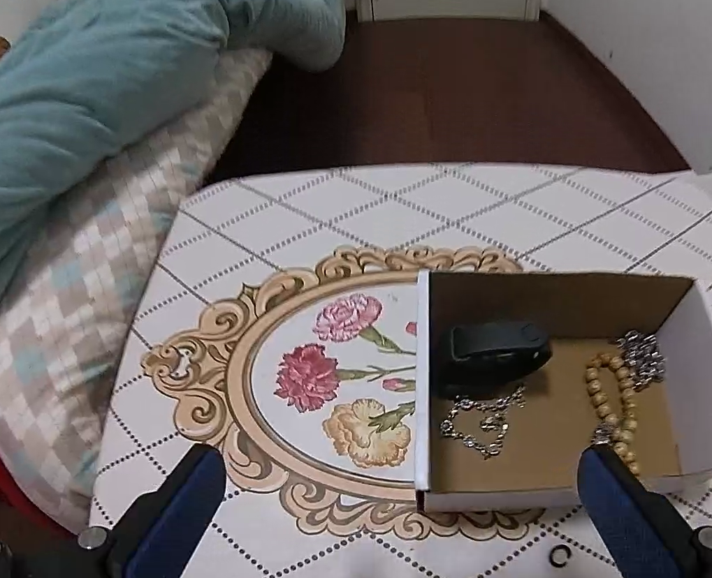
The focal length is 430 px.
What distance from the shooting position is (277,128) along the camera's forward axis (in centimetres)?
132.3

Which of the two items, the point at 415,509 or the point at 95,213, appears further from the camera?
the point at 95,213

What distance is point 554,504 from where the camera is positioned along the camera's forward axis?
0.19 meters

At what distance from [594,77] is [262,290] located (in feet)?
5.67

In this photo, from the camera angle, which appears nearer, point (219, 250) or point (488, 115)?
point (219, 250)

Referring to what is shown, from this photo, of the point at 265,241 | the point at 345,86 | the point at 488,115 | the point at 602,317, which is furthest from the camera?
the point at 345,86

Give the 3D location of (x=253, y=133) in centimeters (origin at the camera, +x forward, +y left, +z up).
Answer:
(132.4, 34.2, 51.3)

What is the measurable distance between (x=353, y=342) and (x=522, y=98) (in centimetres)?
136.7

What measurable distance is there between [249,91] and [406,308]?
542 millimetres

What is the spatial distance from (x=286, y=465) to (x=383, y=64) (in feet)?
5.40

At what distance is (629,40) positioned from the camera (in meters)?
1.08

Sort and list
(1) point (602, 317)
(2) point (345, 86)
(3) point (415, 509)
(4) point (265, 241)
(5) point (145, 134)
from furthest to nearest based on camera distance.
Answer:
(2) point (345, 86) → (5) point (145, 134) → (4) point (265, 241) → (1) point (602, 317) → (3) point (415, 509)

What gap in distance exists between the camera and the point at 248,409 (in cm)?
27.4

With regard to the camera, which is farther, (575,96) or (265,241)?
(575,96)

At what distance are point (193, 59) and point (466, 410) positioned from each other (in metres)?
0.50

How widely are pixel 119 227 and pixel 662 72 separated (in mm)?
1428

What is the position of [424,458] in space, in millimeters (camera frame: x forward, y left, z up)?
(171, -29, -73)

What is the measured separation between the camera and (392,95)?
4.491ft

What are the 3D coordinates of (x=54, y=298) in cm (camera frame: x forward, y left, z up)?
(31.9, 27.5, -0.3)

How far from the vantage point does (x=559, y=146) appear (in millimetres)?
1131

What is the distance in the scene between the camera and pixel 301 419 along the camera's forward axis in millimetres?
265

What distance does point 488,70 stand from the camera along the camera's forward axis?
4.768 feet

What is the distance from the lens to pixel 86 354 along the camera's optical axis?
31.9 cm
